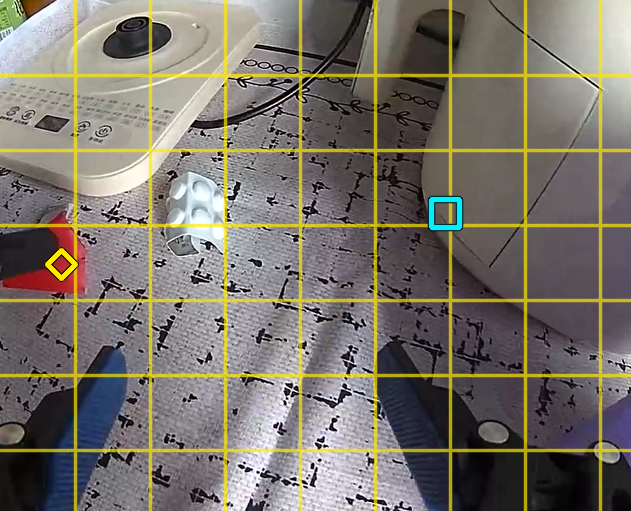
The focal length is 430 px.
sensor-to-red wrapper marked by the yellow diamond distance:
182 mm.
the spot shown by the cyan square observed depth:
217 mm.
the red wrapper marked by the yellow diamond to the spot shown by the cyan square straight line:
196 mm.
